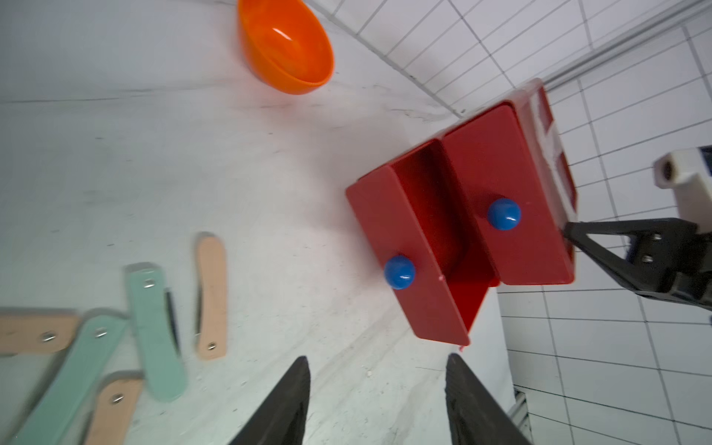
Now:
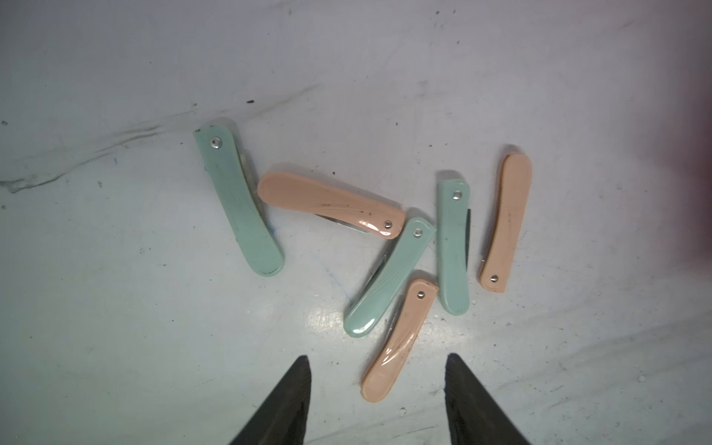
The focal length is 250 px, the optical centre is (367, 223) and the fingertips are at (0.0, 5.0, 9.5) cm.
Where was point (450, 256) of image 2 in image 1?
[152, 342]
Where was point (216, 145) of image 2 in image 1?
out of view
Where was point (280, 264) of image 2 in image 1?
out of view
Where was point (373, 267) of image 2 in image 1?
[33, 394]
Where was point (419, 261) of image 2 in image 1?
[111, 362]
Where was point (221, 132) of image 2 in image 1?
out of view
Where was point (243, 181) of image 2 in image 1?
out of view
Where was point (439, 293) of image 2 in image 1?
[147, 386]
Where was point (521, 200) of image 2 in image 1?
[221, 272]
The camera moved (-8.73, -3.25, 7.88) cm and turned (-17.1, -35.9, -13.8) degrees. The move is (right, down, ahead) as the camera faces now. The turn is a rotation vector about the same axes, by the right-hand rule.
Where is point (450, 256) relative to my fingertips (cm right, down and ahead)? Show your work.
In image 1: (152, 342)
Lens distortion: small
With the camera's turn undone = (152, 342) rotated by (17.1, 35.9, 13.8) degrees = (344, 219)
Disparity in x = 344 - 450 = -106 px
Pixels from centre = 344 - 367 = -23 px
Depth = (focal length * move right - pixels from centre * move ahead) / disparity = (250 * (-8.73) - (-23) * 7.88) / (-106) = (-2182.5 - (-181.24)) / (-106) = -2001.26 / (-106) = 18.9 cm
Right of the camera ≈ 6.3 cm
Down from the camera ≈ 2.3 cm
Offset = (right, down, depth) - fingertips = (6.3, 2.3, 18.9) - (0.0, 5.0, 9.5) = (6.3, -2.7, 9.4) cm
Between the fingers? no
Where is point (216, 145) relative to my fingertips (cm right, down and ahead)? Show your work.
In image 1: out of view, so can't triangulate
Estimated depth ≈ 15.6 cm
Right of the camera ≈ -9.4 cm
Down from the camera ≈ -4.6 cm
Offset = (right, down, depth) - fingertips = (-9.4, -4.6, 15.6) - (0.0, 5.0, 9.5) = (-9.4, -9.6, 6.1) cm
Between the fingers? no
